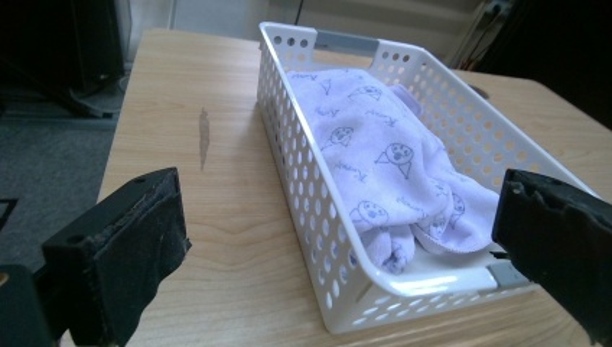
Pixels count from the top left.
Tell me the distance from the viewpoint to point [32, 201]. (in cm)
86.7 cm

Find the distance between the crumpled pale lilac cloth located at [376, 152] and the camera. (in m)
0.240 m

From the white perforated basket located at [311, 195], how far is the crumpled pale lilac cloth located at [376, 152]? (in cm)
6.9 cm

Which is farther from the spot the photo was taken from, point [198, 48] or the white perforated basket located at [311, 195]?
Point [198, 48]

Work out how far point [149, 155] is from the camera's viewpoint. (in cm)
25.9 cm

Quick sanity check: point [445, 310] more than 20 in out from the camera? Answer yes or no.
No

